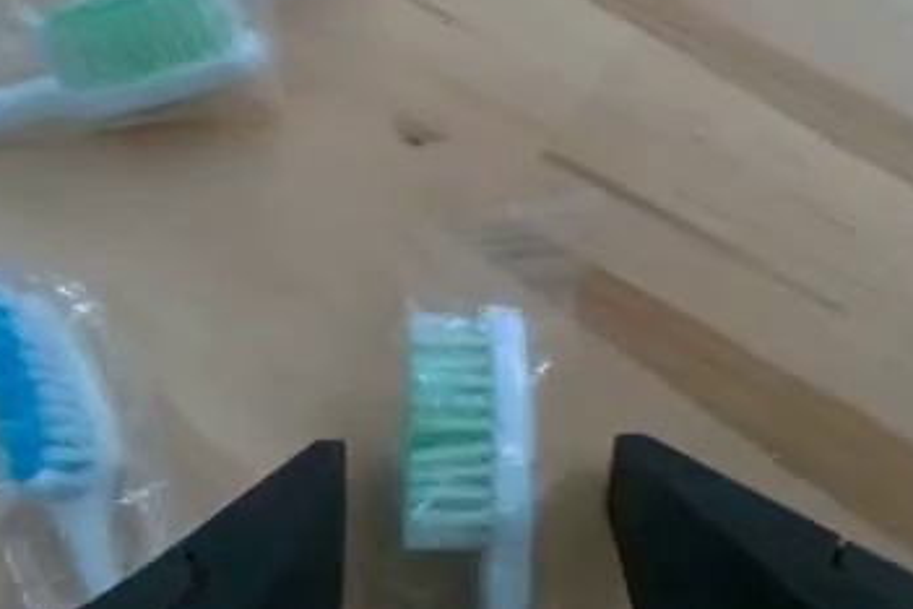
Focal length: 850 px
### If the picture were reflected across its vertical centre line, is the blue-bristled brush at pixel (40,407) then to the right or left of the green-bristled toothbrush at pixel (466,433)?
Right.

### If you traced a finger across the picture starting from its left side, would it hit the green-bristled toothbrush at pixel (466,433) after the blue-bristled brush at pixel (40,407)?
Yes.

